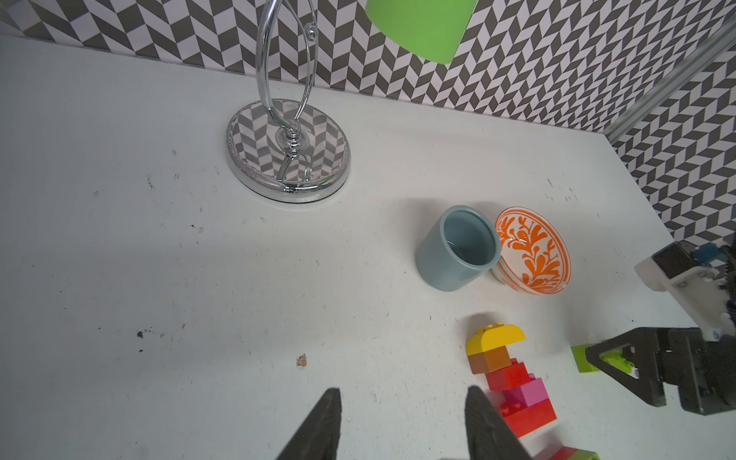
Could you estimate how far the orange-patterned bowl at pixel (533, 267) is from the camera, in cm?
36.6

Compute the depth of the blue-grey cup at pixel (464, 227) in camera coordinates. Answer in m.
0.310

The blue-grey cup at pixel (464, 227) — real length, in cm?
9.8

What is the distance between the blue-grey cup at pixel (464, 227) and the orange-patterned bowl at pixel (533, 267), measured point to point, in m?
0.134

